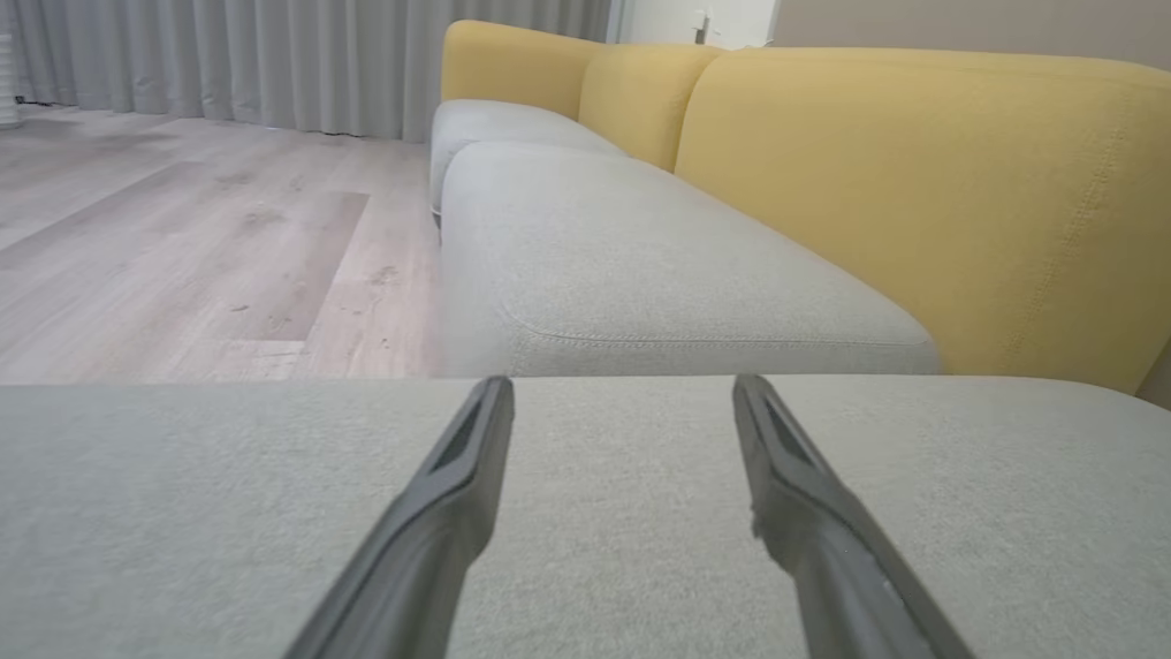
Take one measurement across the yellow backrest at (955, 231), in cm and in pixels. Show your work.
Physical size ≈ 42.4 cm
Edges: (942, 358), (975, 54)
Size in pixels = √((975 − 942)² + (358 − 54)²) = 306 px
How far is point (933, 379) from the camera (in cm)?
49.3
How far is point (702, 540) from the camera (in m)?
0.235
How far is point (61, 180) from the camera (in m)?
1.649
